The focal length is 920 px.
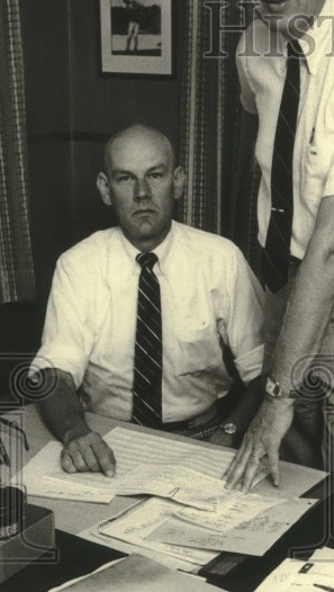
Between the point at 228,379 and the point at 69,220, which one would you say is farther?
the point at 69,220

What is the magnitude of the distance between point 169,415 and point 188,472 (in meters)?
0.63

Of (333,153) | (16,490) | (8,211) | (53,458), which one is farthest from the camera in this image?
(8,211)

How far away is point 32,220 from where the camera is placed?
12.7 feet

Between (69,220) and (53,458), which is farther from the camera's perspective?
(69,220)

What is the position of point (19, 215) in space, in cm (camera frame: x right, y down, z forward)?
(-58, -31, 371)

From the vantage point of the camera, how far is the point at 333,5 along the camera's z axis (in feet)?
7.00

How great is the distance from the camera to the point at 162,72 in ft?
12.1

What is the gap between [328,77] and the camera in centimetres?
210

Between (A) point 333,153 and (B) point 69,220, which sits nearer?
(A) point 333,153

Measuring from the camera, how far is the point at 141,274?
2292mm

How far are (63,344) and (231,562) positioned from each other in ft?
3.20

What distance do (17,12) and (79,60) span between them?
0.45 metres

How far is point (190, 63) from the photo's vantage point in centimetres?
350

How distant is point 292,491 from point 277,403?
0.23m

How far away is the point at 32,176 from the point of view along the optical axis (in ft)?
12.7

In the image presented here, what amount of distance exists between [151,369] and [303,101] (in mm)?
733

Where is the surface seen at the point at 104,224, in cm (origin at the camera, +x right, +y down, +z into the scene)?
(-27, -30, 401)

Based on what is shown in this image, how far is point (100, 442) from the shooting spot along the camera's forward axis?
5.56ft

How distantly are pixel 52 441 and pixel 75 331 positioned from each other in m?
0.49

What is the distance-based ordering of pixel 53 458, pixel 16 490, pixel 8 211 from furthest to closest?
pixel 8 211
pixel 53 458
pixel 16 490

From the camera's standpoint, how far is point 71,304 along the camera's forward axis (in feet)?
7.49

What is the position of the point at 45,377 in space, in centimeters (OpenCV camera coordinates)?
(-27, 18, 203)
